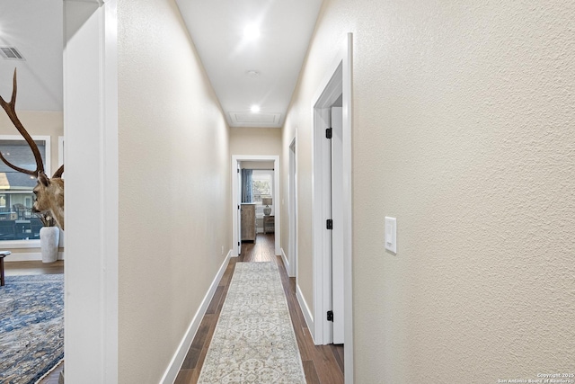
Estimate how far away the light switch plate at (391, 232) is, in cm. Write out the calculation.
Edge pixels: (390, 217), (390, 252)
Actual span ≈ 12.7 cm
Span in pixels = 252 − 217 = 35 px
Focal length ≈ 280 px
Distance = focal length × actual span ÷ span in pixels = 280 × 12.7 ÷ 35 = 101.6 cm
